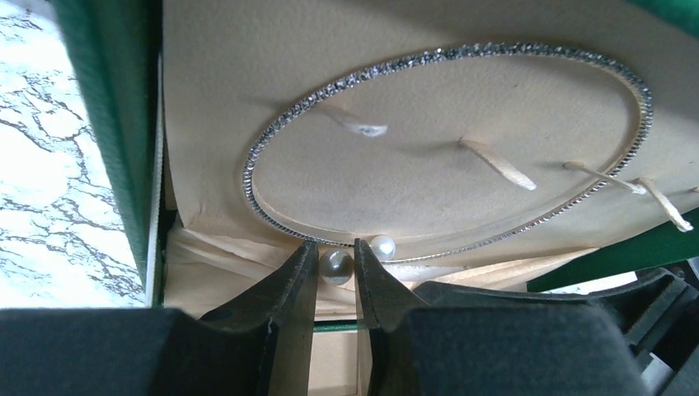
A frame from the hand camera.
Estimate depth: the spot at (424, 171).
About 9.7 centimeters.
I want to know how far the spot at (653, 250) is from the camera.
About 16.9 centimeters.
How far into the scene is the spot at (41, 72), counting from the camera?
About 19.3 centimeters.
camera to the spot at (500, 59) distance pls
About 6.4 centimeters.
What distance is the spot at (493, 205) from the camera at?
About 12.4 centimeters.
